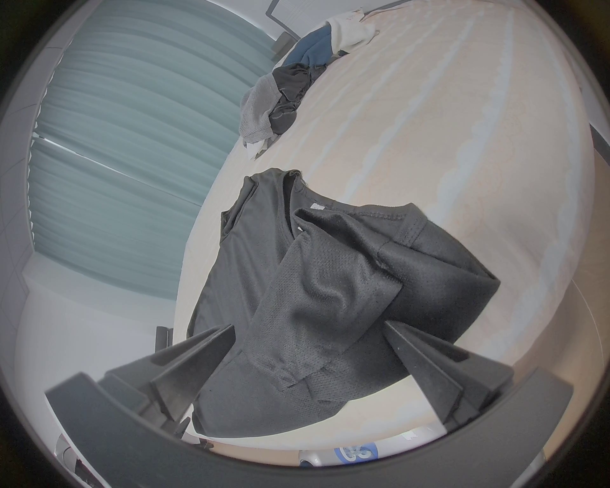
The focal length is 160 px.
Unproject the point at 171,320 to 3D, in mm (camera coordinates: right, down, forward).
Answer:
(-1883, 1082, 1796)

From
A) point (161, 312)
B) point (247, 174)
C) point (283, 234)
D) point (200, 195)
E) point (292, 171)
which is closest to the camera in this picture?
point (283, 234)

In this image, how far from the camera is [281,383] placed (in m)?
0.112

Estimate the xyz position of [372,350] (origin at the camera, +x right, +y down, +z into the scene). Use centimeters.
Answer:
(4.1, 6.4, 8.5)

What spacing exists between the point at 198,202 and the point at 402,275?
1.804 m

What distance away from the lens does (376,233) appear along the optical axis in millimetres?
104

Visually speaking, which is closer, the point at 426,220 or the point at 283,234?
the point at 426,220

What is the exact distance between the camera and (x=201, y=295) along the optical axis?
0.375 metres

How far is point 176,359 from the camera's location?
46mm

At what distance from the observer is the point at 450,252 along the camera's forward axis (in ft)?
0.228

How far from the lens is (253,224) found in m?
0.255

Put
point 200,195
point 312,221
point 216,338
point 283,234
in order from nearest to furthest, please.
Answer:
point 216,338, point 312,221, point 283,234, point 200,195

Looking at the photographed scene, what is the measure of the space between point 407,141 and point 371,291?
0.411 feet

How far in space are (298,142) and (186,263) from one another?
1.006 m

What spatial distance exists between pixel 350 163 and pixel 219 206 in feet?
1.786

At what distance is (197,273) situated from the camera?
20.53 inches

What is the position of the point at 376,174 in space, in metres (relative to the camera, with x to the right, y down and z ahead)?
(0.061, -0.059, 0.127)

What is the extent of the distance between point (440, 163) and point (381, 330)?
12.0 centimetres

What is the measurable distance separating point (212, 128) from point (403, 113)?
1.587 meters

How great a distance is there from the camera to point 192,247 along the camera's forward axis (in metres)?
0.871

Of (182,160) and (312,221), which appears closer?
(312,221)

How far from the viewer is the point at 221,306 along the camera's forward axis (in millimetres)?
264
